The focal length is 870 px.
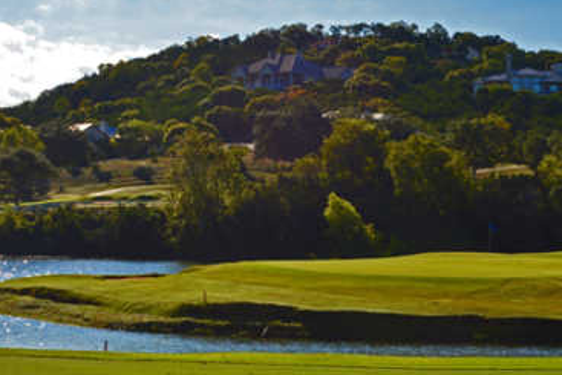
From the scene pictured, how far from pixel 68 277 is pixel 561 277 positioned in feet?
93.6

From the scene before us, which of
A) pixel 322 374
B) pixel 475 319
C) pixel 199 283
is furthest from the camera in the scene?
pixel 199 283

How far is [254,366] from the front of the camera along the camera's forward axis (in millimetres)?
23300

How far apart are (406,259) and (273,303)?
14877 millimetres

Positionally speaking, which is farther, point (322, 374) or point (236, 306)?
point (236, 306)

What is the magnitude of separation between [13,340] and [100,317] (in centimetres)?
587

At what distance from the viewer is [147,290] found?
154 feet

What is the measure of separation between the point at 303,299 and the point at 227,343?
6.50 metres

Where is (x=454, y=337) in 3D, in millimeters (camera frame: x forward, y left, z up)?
(38166, -7668, -6662)

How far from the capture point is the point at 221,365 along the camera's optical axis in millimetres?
23592

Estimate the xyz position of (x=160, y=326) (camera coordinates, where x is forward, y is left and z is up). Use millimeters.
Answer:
(40816, 5604, -6484)

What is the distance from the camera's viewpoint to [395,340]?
38.1m

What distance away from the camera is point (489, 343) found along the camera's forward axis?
37.6 m

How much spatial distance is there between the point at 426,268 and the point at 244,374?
95.0ft

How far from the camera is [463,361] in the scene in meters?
25.4

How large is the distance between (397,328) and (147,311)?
12530 millimetres

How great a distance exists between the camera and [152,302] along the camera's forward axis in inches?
1741

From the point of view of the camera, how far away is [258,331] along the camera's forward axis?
39.5m

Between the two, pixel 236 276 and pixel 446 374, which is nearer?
pixel 446 374

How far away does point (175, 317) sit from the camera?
4175cm

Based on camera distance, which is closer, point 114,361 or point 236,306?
point 114,361

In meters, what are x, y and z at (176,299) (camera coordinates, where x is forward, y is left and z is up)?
(43.97, 5.20, -5.61)

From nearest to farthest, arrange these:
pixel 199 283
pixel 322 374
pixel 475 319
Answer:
pixel 322 374, pixel 475 319, pixel 199 283
